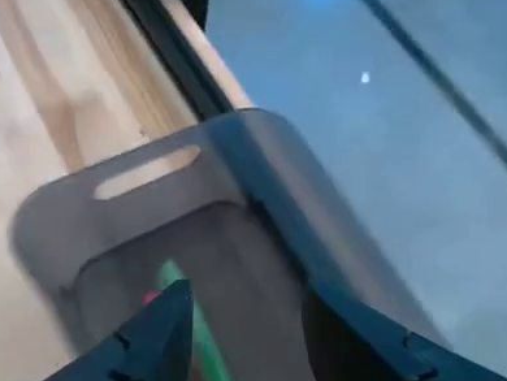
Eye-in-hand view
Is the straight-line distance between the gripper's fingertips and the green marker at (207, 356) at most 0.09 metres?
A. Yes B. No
B. No
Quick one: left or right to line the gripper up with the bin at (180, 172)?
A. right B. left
B. left
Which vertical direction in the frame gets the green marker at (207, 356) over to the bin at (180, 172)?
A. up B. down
A. up
